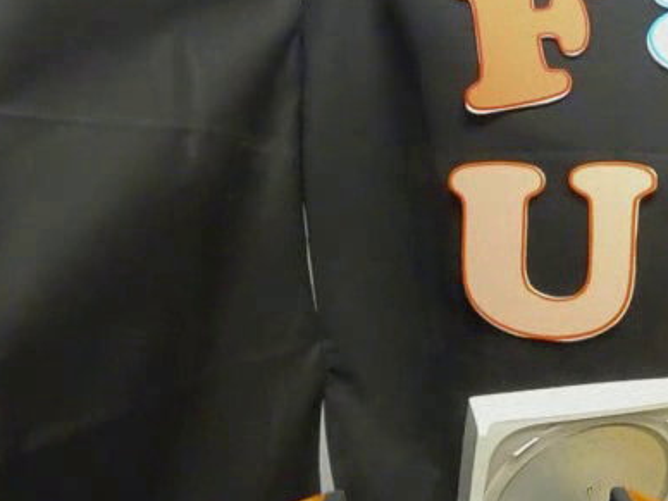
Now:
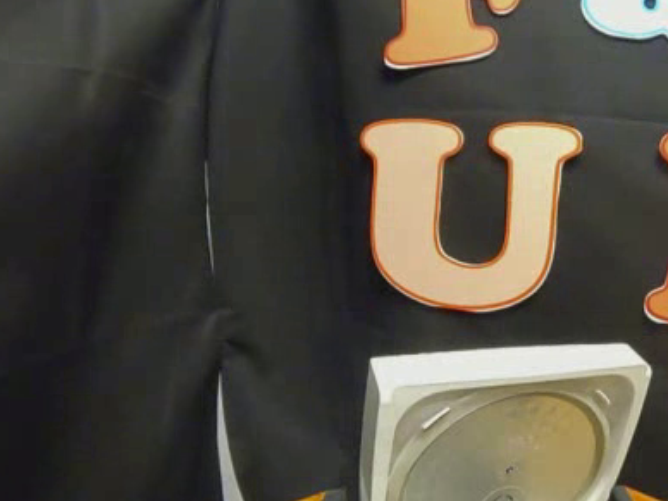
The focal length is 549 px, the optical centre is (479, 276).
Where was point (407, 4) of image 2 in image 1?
[482, 49]
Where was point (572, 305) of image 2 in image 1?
[653, 333]
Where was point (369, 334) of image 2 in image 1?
[464, 366]
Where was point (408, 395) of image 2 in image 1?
[502, 428]
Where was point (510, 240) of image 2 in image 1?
[593, 273]
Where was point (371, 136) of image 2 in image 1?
[457, 179]
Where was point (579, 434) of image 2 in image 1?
[652, 458]
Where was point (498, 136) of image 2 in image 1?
[577, 176]
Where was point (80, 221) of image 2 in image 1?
[190, 266]
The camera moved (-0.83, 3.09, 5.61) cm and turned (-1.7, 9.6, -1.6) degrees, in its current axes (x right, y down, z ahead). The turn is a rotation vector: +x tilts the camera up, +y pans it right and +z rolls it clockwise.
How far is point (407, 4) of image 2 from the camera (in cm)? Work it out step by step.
Match in image 1: (482, 49)
Lens distortion: too large to triangulate
Depth by eye ≈ 77.5 cm
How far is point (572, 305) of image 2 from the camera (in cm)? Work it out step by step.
Match in image 1: (653, 333)
Lens distortion: too large to triangulate
Depth by eye ≈ 75.0 cm
